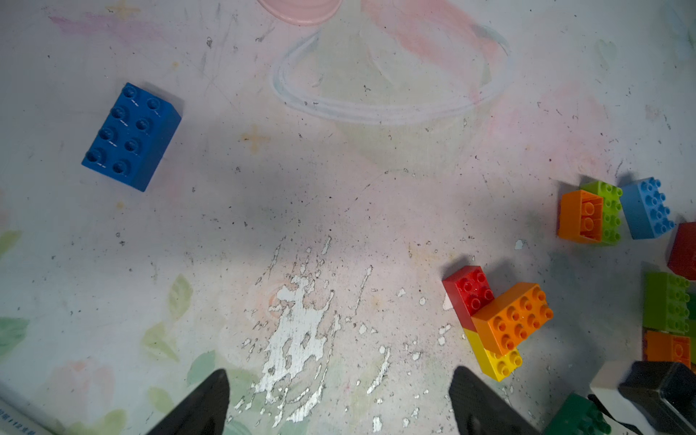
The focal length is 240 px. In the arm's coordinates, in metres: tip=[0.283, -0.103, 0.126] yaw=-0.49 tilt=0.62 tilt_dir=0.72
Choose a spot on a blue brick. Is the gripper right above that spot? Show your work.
Blue brick: at (124, 154)
Where the gripper would land: (305, 310)
Gap right in the image ≈ -0.132 m
Gap up in the image ≈ 0.111 m
Image right, in the arm's axes = (cos(yaw), sin(yaw)) = (cos(-0.49), sin(-0.49)) = (0.882, -0.471)
Image up, in the arm's axes = (-sin(yaw), cos(yaw)) = (0.471, 0.882)
Move = gap right × image right + gap up × image up = -0.132 × (0.882, -0.471) + 0.111 × (0.471, 0.882) = (-0.064, 0.160) m
New position = tip + move = (0.283, -0.103) + (-0.064, 0.160) = (0.219, 0.057) m
Distance to move = √((-0.064)² + 0.160²) = 0.172 m
Lined up (within 0.02 m)? 0.172 ≥ 0.02, so no
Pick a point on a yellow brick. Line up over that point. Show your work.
Yellow brick: at (498, 366)
Where the gripper would land: (305, 310)
Gap right in the image ≈ 0.174 m
Gap up in the image ≈ -0.049 m
Image right, in the arm's axes = (cos(yaw), sin(yaw)) = (cos(-0.49), sin(-0.49)) = (0.882, -0.471)
Image up, in the arm's axes = (-sin(yaw), cos(yaw)) = (0.471, 0.882)
Move = gap right × image right + gap up × image up = 0.174 × (0.882, -0.471) + (-0.049) × (0.471, 0.882) = (0.130, -0.125) m
New position = tip + move = (0.283, -0.103) + (0.130, -0.125) = (0.413, -0.228) m
Distance to move = √(0.130² + (-0.125)²) = 0.180 m
Lined up before the move (within 0.02 m)? 0.180 ≥ 0.02, so no
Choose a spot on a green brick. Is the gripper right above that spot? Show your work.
Green brick: at (578, 417)
Where the gripper would land: (305, 310)
Gap right in the image ≈ 0.259 m
Gap up in the image ≈ -0.099 m
Image right, in the arm's axes = (cos(yaw), sin(yaw)) = (cos(-0.49), sin(-0.49)) = (0.882, -0.471)
Image up, in the arm's axes = (-sin(yaw), cos(yaw)) = (0.471, 0.882)
Move = gap right × image right + gap up × image up = 0.259 × (0.882, -0.471) + (-0.099) × (0.471, 0.882) = (0.182, -0.209) m
New position = tip + move = (0.283, -0.103) + (0.182, -0.209) = (0.465, -0.312) m
Distance to move = √(0.182² + (-0.209)²) = 0.277 m
Lined up (within 0.02 m)? 0.277 ≥ 0.02, so no
